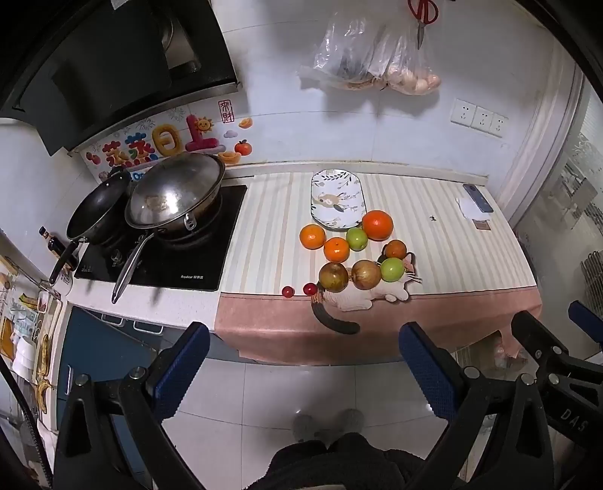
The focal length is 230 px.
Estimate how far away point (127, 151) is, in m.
0.662
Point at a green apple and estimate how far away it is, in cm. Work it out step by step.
Location: (357, 239)
Opposite edges: (351, 228), (362, 249)
Size in pixels = √((362 - 351)² + (249 - 228)²) = 24 px
Real size ≈ 5.9 cm
Depth = focal length × real size / size in pixels = 230 × 5.9 / 24 = 56.5 cm
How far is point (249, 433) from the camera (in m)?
0.914
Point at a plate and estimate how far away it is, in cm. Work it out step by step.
Location: (338, 206)
Opposite edges: (311, 199), (364, 199)
Size in pixels = 364 - 311 = 53 px
Real size ≈ 16.1 cm
Depth = focal length × real size / size in pixels = 230 × 16.1 / 53 = 69.9 cm
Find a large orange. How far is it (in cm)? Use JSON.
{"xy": [377, 223], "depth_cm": 55.9}
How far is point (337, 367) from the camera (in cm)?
111.2
